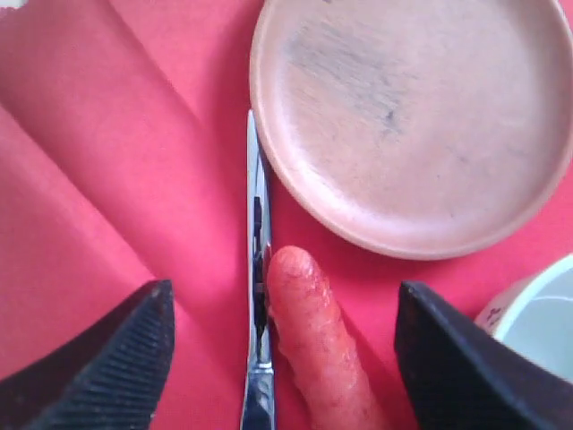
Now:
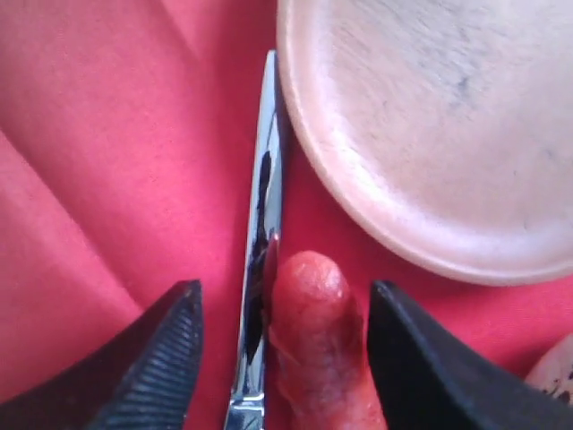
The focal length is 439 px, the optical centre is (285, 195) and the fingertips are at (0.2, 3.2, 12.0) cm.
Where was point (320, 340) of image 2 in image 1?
[301, 306]
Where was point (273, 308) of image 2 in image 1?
[268, 289]
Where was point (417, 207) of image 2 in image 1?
[367, 209]
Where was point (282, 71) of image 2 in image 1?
[258, 124]
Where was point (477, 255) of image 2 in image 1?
[415, 239]
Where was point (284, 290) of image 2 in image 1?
[273, 274]
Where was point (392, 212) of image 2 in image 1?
[348, 214]
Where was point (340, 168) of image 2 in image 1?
[306, 186]
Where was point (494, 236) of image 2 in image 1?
[427, 224]
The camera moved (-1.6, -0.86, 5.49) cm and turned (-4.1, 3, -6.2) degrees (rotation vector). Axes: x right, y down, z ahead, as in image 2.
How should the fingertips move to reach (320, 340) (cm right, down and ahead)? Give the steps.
In image 1: (301, 306)
Lens distortion: small
Without the rotation = (301, 306) rotated by (4.1, -3, 6.2) degrees = (268, 273)
Parallax in y = 273 - 340 = -67 px
Pixels from centre = 273 - 195 = 78 px
Depth = (focal length * move down - pixels from centre * move ahead) / parallax = (439 * (-0.86) - 78 * 5.49) / (-67) = (-377.54 - 428.22) / (-67) = -805.76 / (-67) = 12.0 cm
Right of the camera = (x - centre x) * depth / focal length = (320 - 285) * 12.0 / 439 = 1.0 cm
Down from the camera = (y - centre y) * depth / focal length = (340 - 195) * 12.0 / 439 = 4.0 cm
Offset = (right, down, depth) - fingertips = (1.0, 4.0, 12.0) - (0.2, 3.2, 12.0) = (0.8, 0.8, 0.0) cm
Between the fingers? yes
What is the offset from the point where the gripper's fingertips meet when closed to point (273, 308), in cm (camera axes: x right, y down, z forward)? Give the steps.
In image 1: (268, 289)
Lens distortion: small
Without the rotation = (268, 289) rotated by (4.1, -3, 6.2) degrees = (237, 253)
Parallax in y = 253 - 308 = -55 px
Pixels from centre = 253 - 195 = 58 px
Depth = (focal length * move down - pixels from centre * move ahead) / parallax = (439 * (-0.86) - 58 * 5.49) / (-55) = (-377.54 - 318.42) / (-55) = -695.96 / (-55) = 12.7 cm
Right of the camera = (x - centre x) * depth / focal length = (273 - 285) * 12.7 / 439 = -0.3 cm
Down from the camera = (y - centre y) * depth / focal length = (308 - 195) * 12.7 / 439 = 3.3 cm
Offset = (right, down, depth) - fingertips = (-0.3, 3.3, 12.7) - (0.2, 3.2, 12.0) = (-0.5, 0.1, 0.7) cm
Between the fingers? maybe
